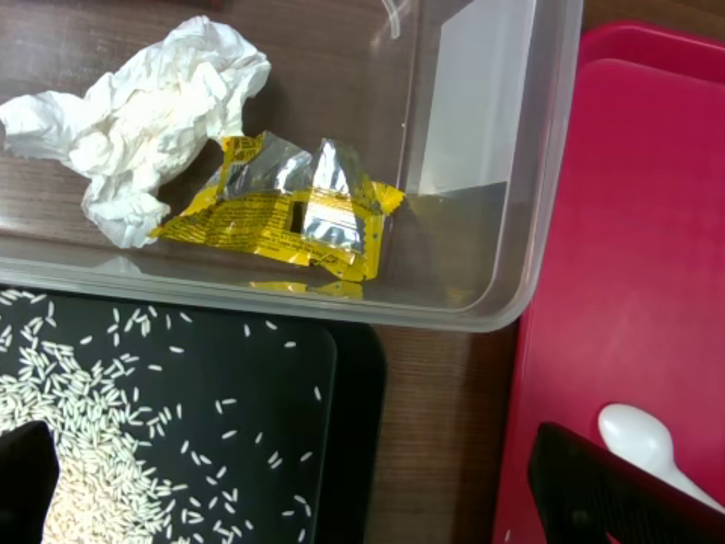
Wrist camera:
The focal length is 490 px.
In the gripper's forward direction, the gap from the tips to the red tray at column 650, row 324 measures 6.6 in.
In the gripper's forward direction, the gap from the tips to the white spoon at column 636, row 435 measures 5.2 in.
In the gripper's forward direction, the gap from the tips to the white tissue measures 4.9 in.
Relative to the end effector, the red tray falls on the right.
The horizontal offset in the image from the tool tip to the white spoon at column 636, row 435 is 7.5 in to the right.
